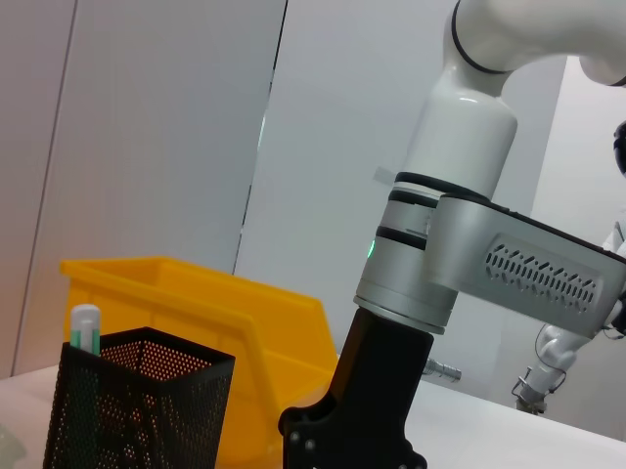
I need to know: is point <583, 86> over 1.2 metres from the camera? yes
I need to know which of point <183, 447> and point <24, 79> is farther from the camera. point <24, 79>
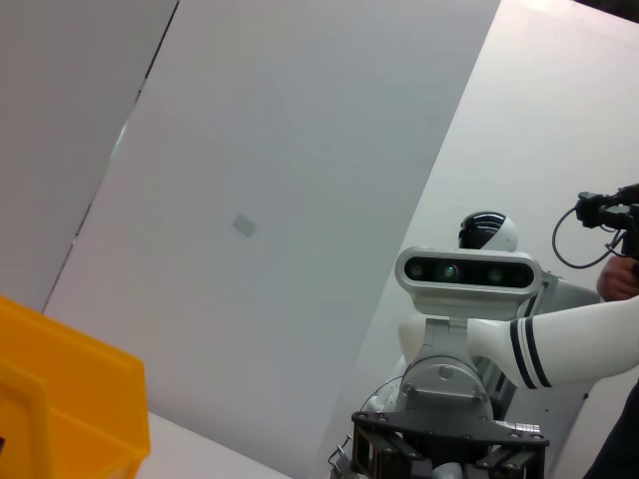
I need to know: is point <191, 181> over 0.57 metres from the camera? yes
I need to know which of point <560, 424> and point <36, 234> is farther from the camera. point <560, 424>
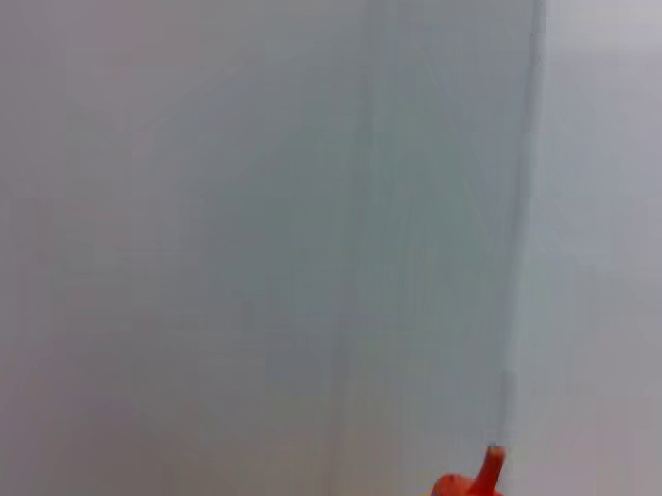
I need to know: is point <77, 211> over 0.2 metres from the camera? yes
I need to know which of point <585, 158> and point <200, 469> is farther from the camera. point <585, 158>
